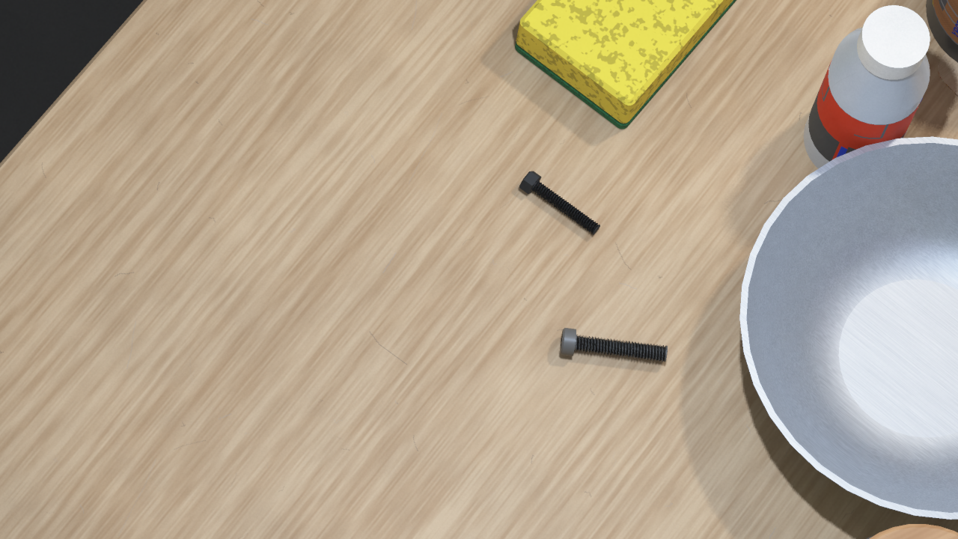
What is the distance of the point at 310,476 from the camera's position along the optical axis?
1.569 metres

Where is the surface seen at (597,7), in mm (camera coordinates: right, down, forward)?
(55, -121, 1627)

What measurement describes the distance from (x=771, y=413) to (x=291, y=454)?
0.215 m

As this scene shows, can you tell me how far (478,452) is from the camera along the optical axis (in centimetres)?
157.9

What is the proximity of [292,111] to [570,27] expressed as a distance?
13.5 centimetres

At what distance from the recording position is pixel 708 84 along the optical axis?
5.418 ft

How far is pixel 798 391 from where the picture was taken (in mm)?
1584

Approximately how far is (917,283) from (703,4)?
163mm

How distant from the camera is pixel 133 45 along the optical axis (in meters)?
1.637

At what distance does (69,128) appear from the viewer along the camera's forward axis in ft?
5.313

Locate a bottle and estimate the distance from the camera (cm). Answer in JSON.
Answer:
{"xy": [870, 85], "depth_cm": 155.3}

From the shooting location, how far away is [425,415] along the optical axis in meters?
1.583

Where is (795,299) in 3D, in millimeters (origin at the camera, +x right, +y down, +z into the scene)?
(144, 14, 1600)

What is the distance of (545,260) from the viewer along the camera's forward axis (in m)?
1.614

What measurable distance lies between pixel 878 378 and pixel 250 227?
0.294 metres
